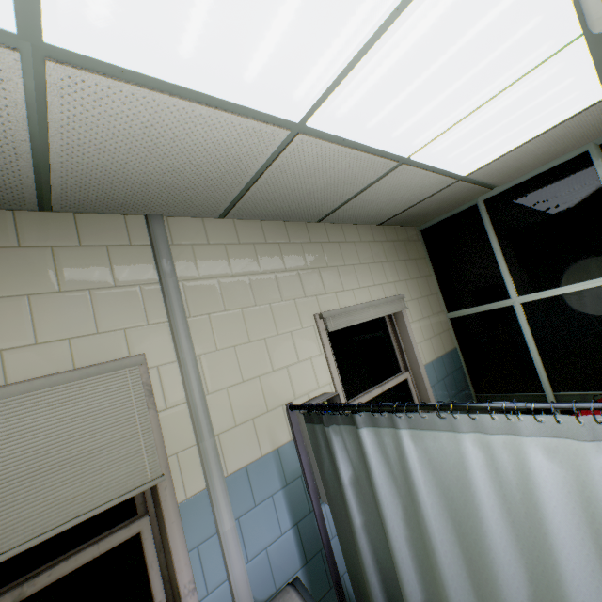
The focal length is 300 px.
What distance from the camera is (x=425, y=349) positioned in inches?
138

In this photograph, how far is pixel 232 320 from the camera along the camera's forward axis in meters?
2.12

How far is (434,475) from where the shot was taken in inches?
48.1

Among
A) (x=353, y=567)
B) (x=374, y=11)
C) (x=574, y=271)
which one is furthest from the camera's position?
(x=574, y=271)

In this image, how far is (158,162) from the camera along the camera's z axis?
1.46 m

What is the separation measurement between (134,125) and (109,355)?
1140mm

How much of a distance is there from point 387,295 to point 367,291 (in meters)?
0.33

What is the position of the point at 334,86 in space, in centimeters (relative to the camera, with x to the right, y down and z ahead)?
(15, -94, 132)

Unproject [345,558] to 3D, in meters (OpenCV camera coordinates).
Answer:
(0.25, 1.43, 1.67)

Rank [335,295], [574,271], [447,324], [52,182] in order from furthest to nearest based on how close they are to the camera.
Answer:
[447,324], [574,271], [335,295], [52,182]

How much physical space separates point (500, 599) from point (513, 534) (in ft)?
0.86

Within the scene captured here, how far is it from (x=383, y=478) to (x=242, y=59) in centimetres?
181

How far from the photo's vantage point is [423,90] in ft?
4.86

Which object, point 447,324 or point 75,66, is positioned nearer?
point 75,66

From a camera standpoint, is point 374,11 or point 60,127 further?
point 60,127

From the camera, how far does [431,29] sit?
1157 mm

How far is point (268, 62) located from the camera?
1.10 metres

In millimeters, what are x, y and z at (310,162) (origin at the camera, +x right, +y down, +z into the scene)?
(60, -843, 1828)

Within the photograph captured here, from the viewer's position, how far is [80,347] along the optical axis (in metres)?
1.56

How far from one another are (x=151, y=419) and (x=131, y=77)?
61.5 inches

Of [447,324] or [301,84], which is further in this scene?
[447,324]

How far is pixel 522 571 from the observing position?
1036 mm

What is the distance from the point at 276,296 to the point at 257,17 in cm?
169
